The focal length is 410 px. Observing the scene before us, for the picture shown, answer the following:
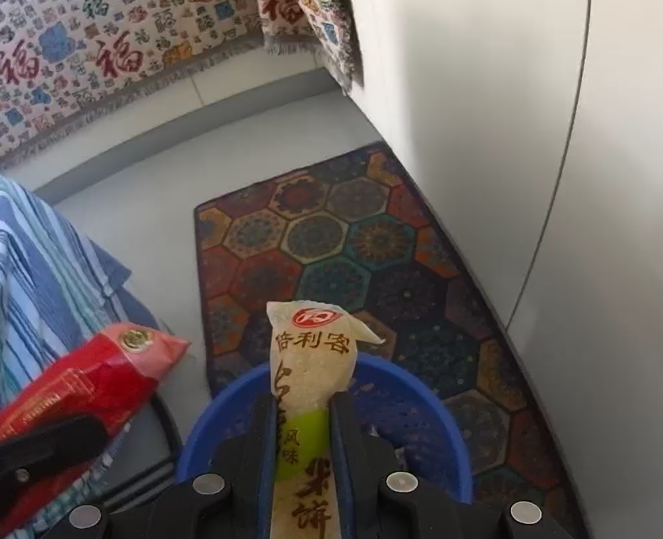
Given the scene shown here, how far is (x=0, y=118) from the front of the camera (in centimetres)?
76.1

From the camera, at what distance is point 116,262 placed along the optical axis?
1.682 feet

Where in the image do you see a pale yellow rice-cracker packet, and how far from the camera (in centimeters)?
(310,393), 11.0 centimeters

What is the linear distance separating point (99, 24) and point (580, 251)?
1024mm

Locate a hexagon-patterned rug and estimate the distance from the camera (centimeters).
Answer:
(369, 255), 73.2 centimeters

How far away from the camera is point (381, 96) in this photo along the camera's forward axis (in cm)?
68.5

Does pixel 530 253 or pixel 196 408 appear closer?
pixel 530 253

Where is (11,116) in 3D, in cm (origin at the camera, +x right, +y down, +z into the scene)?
(-82.9, -43.0, 77.4)

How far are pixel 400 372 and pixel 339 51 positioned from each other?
0.635 metres

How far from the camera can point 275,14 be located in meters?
0.795

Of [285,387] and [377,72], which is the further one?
[377,72]

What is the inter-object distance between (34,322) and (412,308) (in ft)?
1.766

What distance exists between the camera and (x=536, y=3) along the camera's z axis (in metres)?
0.227

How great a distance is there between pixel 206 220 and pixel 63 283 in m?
0.538

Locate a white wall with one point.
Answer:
(632, 129)

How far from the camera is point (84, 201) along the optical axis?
1031mm

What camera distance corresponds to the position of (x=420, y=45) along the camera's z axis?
45.0cm

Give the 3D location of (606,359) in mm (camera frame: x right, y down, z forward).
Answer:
(243, 72, 290)

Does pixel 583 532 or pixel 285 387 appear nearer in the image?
pixel 285 387

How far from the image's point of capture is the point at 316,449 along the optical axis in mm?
104

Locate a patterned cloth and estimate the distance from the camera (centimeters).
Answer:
(93, 18), 69.7 centimeters
